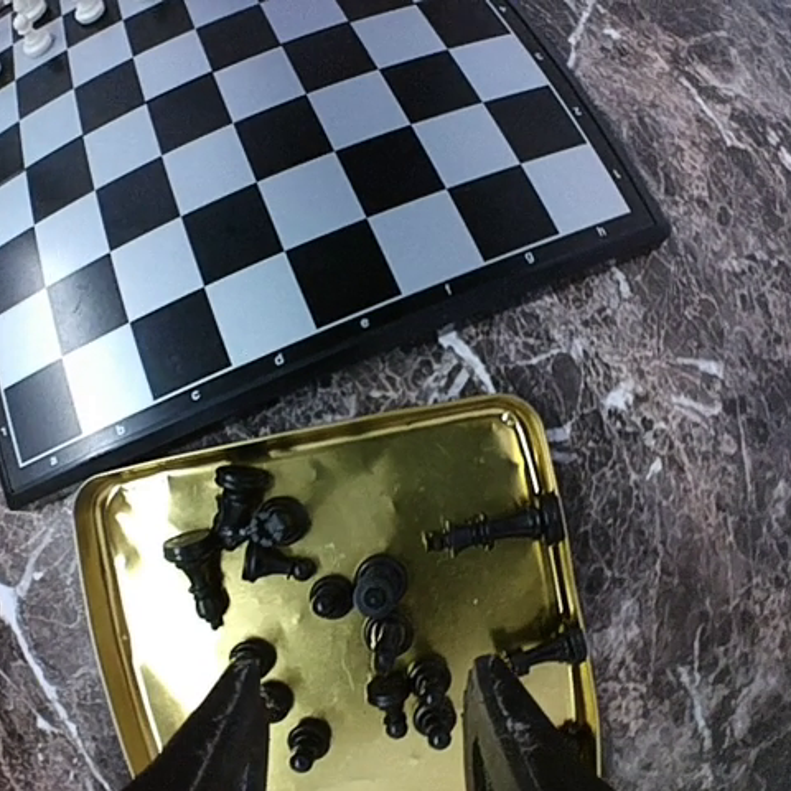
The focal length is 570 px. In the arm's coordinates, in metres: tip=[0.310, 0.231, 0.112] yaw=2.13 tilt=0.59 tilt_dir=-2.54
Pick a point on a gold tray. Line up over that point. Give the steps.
Gold tray: at (381, 478)
Spot straight below the gripper: (374, 591)
Offset right in the picture ≈ 0.003 m
Offset up in the picture ≈ 0.038 m
Picture right, in the arm's axes = (cos(yaw), sin(yaw)) = (cos(2.13), sin(2.13)) = (-0.531, 0.848)
Picture up, in the arm's axes = (-sin(yaw), cos(yaw)) = (-0.848, -0.531)
Move = offset right × picture right + offset up × picture up = 0.003 × (-0.531, 0.848) + 0.038 × (-0.848, -0.531) = (-0.034, -0.018) m
New position = tip + move = (0.310, 0.231) + (-0.034, -0.018) = (0.276, 0.213) m
Length of the move = √((-0.034)² + (-0.018)²) = 0.038 m
Already lined up (within 0.02 m)? 0.038 ≥ 0.02, so no
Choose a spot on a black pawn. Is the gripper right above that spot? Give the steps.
Black pawn: at (310, 737)
Spot straight below the gripper: (374, 591)
Offset right in the picture ≈ -0.023 m
Offset up in the picture ≈ -0.059 m
Picture right, in the arm's axes = (cos(yaw), sin(yaw)) = (cos(2.13), sin(2.13)) = (-0.531, 0.848)
Picture up, in the arm's axes = (-sin(yaw), cos(yaw)) = (-0.848, -0.531)
Move = offset right × picture right + offset up × picture up = -0.023 × (-0.531, 0.848) + (-0.059) × (-0.848, -0.531) = (0.062, 0.012) m
New position = tip + move = (0.310, 0.231) + (0.062, 0.012) = (0.372, 0.243) m
Length of the move = √(0.062² + 0.012²) = 0.063 m
Lined up (within 0.02 m)? 0.063 ≥ 0.02, so no
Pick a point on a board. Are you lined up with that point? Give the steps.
Board: at (219, 198)
Spot straight below the gripper: (374, 591)
Offset right in the picture ≈ -0.057 m
Offset up in the picture ≈ 0.141 m
Picture right, in the arm's axes = (cos(yaw), sin(yaw)) = (cos(2.13), sin(2.13)) = (-0.531, 0.848)
Picture up, in the arm's axes = (-sin(yaw), cos(yaw)) = (-0.848, -0.531)
Move = offset right × picture right + offset up × picture up = -0.057 × (-0.531, 0.848) + 0.141 × (-0.848, -0.531) = (-0.089, -0.123) m
New position = tip + move = (0.310, 0.231) + (-0.089, -0.123) = (0.221, 0.108) m
Length of the move = √((-0.089)² + (-0.123)²) = 0.152 m
Lined up (within 0.02 m)? 0.152 ≥ 0.02, so no
